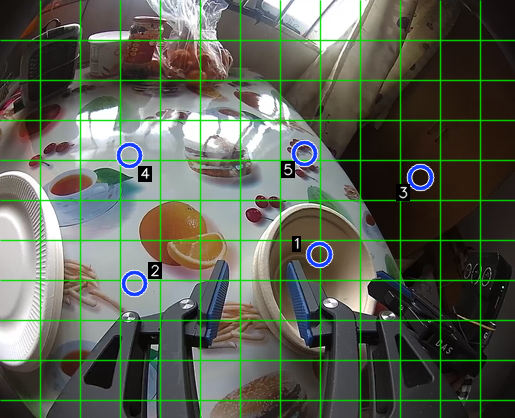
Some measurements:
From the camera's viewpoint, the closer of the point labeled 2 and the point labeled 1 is the point labeled 2.
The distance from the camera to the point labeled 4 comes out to 184 mm.
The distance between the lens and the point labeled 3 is 680 mm.
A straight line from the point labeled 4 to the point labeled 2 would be 142 mm long.
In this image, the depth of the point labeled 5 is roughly 361 mm.
